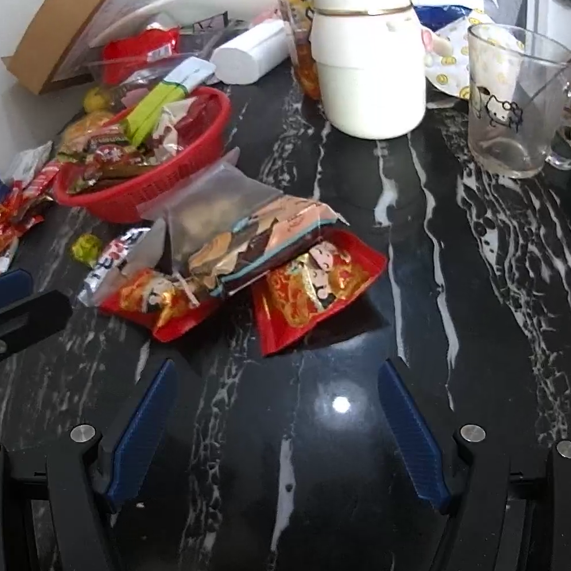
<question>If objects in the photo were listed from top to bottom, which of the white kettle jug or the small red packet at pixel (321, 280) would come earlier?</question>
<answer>The white kettle jug.</answer>
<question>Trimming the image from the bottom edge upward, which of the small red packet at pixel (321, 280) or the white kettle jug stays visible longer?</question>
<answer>The white kettle jug.</answer>
